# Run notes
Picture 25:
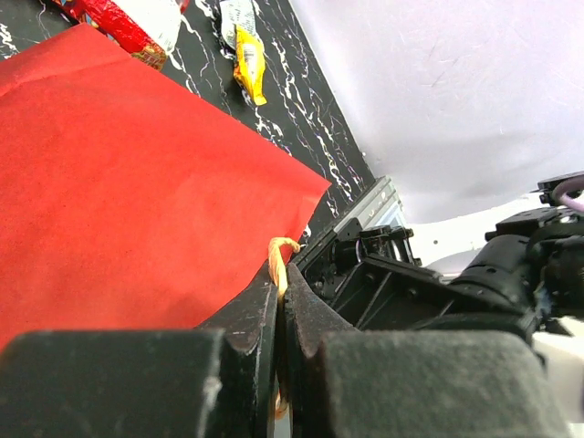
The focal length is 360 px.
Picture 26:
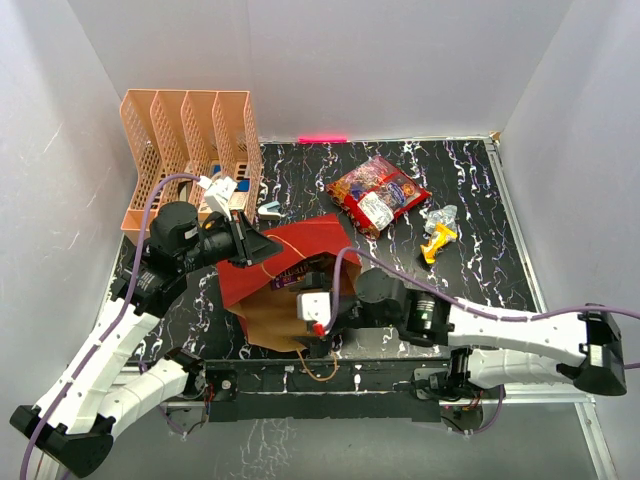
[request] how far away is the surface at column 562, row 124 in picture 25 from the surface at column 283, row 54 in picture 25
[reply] roughly 19.7 inches
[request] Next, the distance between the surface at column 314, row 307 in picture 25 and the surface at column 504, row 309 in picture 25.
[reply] roughly 4.9 inches
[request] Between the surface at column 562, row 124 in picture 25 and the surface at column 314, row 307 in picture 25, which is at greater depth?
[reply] the surface at column 562, row 124 in picture 25
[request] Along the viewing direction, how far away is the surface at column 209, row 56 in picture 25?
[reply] roughly 21.1 inches
